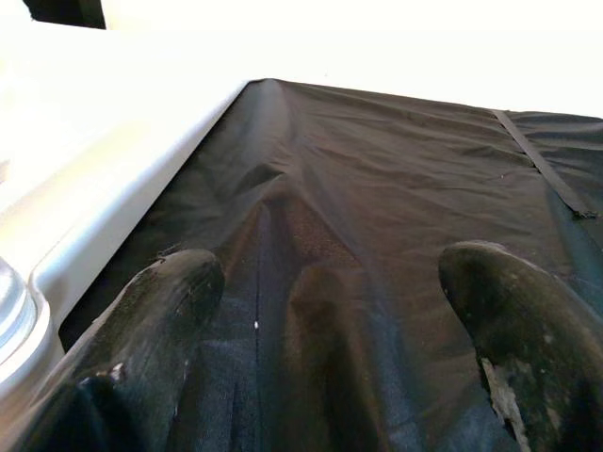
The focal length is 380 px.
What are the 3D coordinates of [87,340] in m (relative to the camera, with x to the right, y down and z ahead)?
(-0.035, 0.019, 0.062)

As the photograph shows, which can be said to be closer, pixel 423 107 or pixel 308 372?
pixel 308 372

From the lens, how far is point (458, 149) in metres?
0.369

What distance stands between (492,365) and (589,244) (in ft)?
0.809

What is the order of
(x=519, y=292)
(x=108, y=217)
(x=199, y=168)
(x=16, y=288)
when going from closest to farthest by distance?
(x=519, y=292) < (x=16, y=288) < (x=108, y=217) < (x=199, y=168)

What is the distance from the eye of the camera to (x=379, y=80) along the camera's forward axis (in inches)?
22.14

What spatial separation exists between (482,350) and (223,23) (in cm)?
58.1

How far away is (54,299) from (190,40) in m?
0.505

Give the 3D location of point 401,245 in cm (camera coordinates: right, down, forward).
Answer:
(6.3, 1.5, 24.2)

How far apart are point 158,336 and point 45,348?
9.6cm

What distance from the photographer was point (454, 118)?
0.428m

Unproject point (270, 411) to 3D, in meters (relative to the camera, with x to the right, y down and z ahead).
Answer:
(-0.012, 0.073, 0.147)

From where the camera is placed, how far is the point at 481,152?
1.203 ft

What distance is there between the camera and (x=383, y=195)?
29.2 cm

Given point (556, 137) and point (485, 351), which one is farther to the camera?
point (556, 137)

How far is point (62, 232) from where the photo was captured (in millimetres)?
186

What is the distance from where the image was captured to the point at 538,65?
1.789 ft

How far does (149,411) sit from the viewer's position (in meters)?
0.064

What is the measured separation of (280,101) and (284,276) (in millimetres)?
278

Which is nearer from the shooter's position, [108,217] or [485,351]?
[485,351]

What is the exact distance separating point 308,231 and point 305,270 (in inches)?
1.29

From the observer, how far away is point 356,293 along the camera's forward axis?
19.5 centimetres

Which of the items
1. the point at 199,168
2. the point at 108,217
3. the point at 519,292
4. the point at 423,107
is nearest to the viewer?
the point at 519,292
